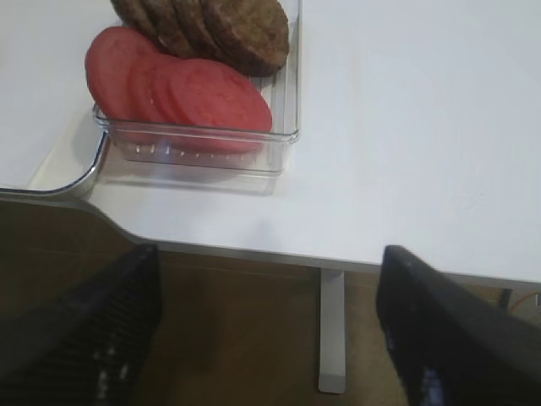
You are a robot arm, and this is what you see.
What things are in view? Red tomato-like slices, brown patties, a clear container, a metal tray, a white table and dark gripper fingers.
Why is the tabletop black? The tabletop isn't black; it is white.
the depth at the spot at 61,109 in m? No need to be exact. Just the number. 0.32
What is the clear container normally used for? It is normally used for holding or storing items such as food.
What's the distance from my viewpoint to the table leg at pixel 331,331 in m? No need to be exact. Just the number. 1.09
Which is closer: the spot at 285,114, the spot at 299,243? spot at 299,243
